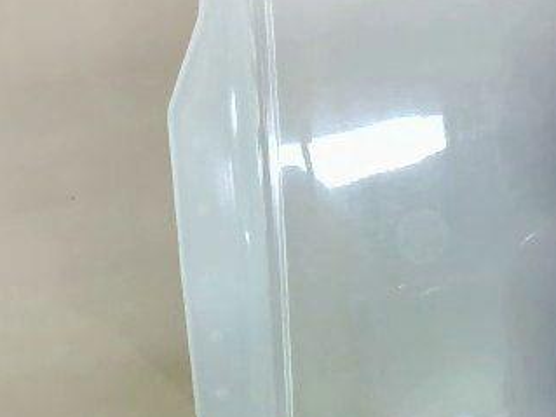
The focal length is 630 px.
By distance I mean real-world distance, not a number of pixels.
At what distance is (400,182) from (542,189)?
46 millimetres

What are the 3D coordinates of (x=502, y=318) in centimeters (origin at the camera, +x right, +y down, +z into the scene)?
(7.0, 3.3, 18.6)

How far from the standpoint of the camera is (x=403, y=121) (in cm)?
17.5

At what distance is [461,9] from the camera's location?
172 millimetres

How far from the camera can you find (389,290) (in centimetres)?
18.1

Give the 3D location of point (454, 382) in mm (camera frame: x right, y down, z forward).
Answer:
(56, 54, 188)

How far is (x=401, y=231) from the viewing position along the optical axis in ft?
0.59

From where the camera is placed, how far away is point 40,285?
0.659 ft

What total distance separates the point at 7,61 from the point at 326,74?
0.333 ft

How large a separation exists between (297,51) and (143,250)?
7.9 cm

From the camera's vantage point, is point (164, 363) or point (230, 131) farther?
point (164, 363)

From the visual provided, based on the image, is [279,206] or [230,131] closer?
[230,131]

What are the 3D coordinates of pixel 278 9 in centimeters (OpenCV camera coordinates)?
(0.0, -5.4, 16.8)

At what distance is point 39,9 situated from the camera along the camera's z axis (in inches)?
7.27

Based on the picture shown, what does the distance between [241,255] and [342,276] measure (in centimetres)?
9.0

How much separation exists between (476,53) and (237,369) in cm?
12.3

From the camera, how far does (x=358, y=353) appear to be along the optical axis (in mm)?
184

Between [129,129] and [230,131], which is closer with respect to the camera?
[230,131]

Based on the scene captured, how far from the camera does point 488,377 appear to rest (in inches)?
7.42

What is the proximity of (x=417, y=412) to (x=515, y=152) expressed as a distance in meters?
0.09

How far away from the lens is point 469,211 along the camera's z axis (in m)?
0.18
